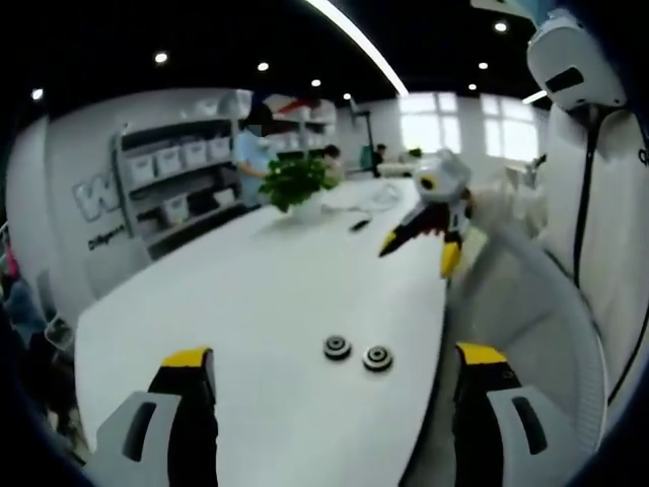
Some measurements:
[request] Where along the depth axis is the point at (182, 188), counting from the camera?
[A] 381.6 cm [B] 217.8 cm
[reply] B
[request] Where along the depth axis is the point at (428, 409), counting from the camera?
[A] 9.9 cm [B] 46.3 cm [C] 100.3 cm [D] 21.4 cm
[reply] D
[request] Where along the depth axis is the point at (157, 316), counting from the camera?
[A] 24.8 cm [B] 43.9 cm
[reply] B
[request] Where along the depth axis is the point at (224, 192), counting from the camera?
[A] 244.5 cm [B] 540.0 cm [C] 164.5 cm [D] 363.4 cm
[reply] A
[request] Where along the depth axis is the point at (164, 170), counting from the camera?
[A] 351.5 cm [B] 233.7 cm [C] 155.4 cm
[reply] C
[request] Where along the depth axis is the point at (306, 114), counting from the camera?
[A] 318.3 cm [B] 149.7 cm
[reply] A
